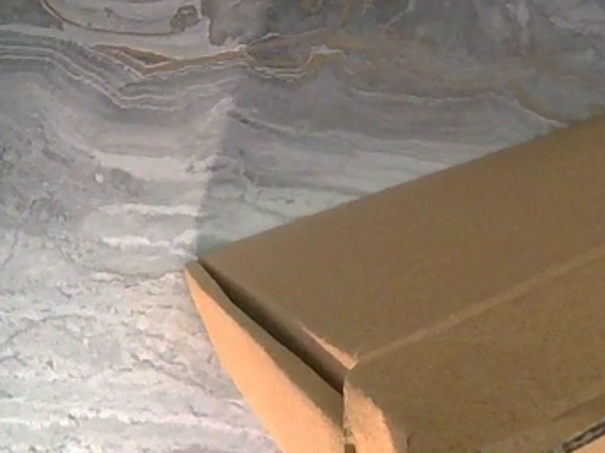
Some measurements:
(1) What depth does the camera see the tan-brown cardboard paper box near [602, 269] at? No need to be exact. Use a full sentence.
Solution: The picture puts the tan-brown cardboard paper box near [602, 269] at a depth of 0.10 metres.
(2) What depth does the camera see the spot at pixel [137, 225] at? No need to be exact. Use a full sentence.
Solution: The picture puts the spot at pixel [137, 225] at a depth of 0.23 metres.
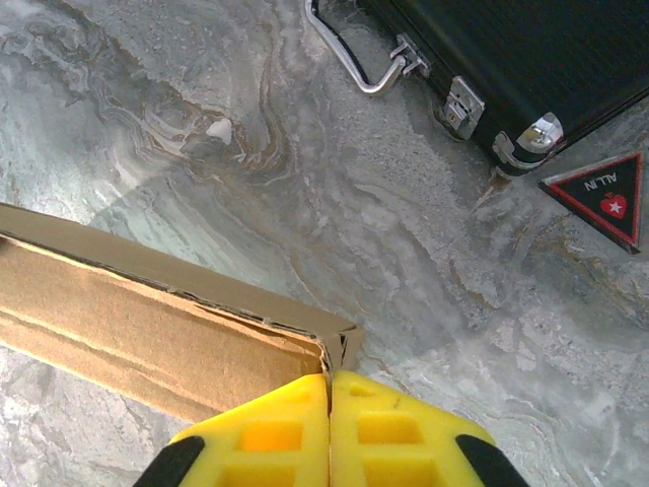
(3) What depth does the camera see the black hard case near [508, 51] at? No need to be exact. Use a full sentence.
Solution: The picture puts the black hard case near [508, 51] at a depth of 0.21 metres.
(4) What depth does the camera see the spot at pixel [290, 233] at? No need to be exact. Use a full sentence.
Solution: The picture puts the spot at pixel [290, 233] at a depth of 0.27 metres.
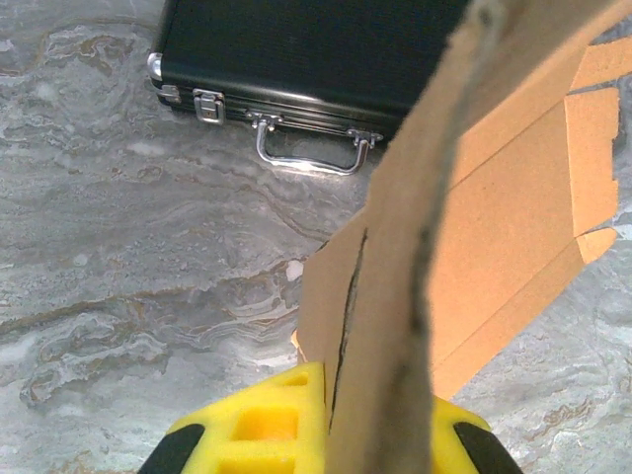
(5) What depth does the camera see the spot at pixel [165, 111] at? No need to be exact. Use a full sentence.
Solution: The picture puts the spot at pixel [165, 111] at a depth of 0.37 metres.
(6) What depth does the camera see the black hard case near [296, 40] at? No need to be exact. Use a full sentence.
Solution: The picture puts the black hard case near [296, 40] at a depth of 0.34 metres.
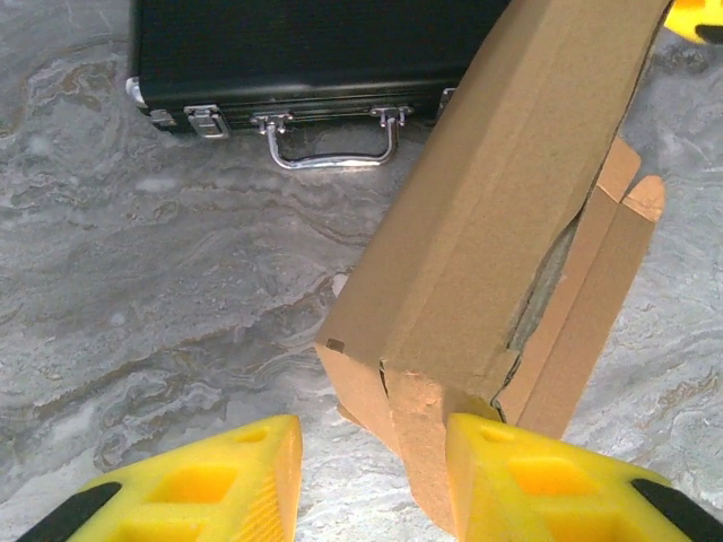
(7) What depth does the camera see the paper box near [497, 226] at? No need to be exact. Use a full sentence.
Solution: The picture puts the paper box near [497, 226] at a depth of 0.10 metres.
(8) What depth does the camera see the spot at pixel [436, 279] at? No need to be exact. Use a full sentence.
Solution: The picture puts the spot at pixel [436, 279] at a depth of 0.10 metres.
